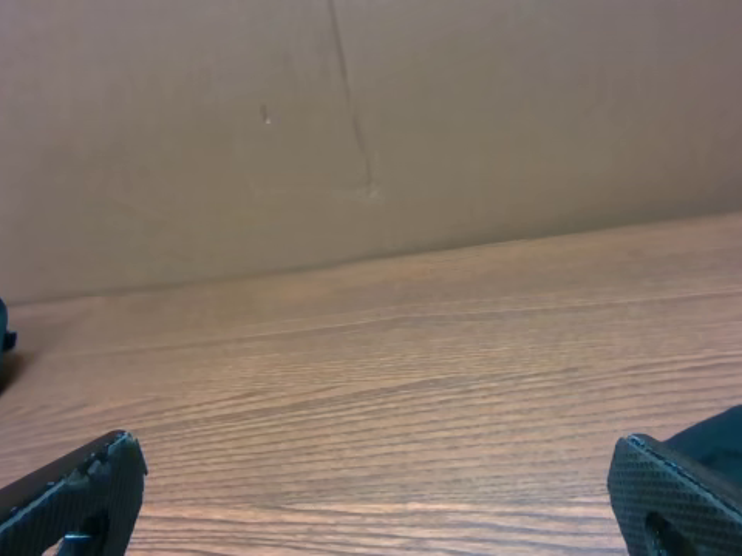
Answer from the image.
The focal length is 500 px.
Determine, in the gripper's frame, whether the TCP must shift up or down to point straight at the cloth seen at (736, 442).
down
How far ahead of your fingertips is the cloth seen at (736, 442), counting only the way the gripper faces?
154 millimetres
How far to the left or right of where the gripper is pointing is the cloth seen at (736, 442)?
210 millimetres right
